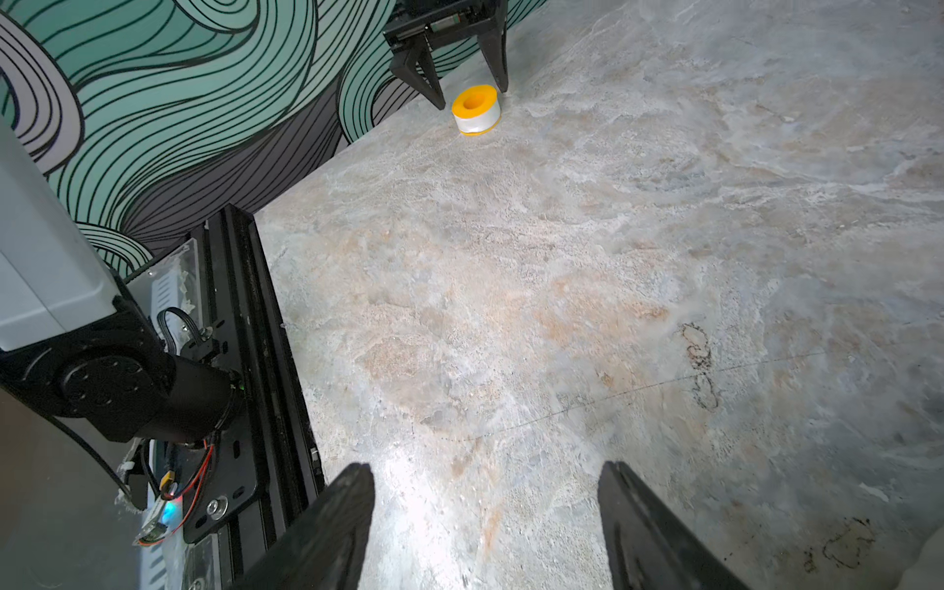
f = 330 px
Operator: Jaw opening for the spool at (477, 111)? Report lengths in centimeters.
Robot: 5.6
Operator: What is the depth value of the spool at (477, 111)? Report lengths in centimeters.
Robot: 39.2
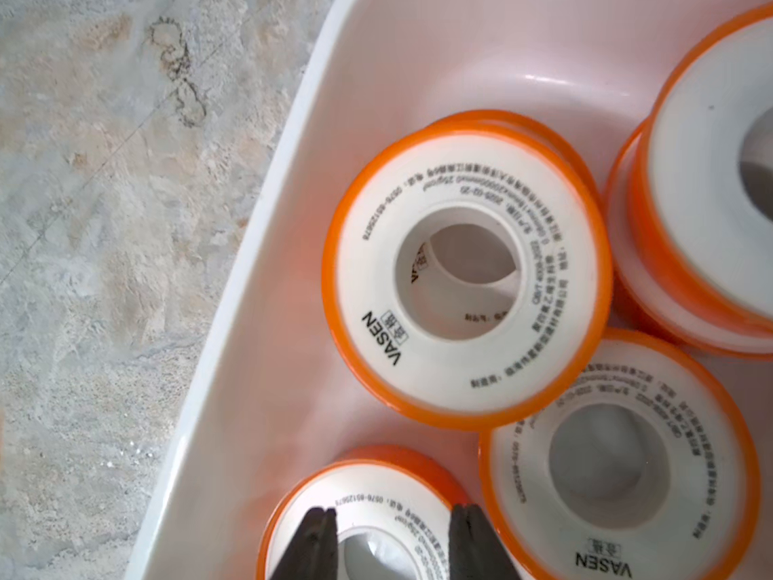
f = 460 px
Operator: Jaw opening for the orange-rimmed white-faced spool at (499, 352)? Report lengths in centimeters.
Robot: 7.0
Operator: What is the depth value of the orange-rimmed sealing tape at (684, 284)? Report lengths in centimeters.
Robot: 11.0
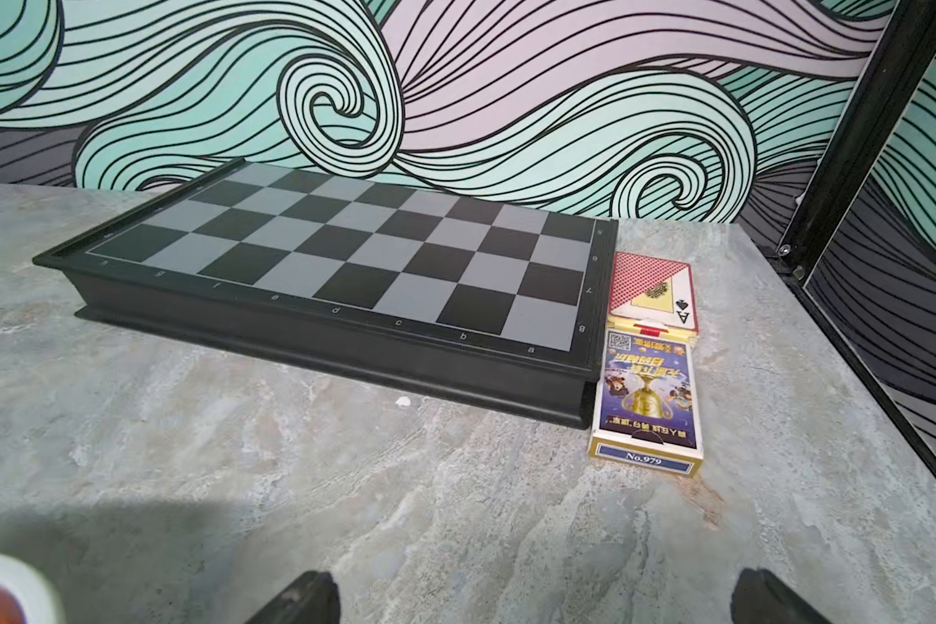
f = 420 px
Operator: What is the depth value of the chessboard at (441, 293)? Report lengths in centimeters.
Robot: 26.6
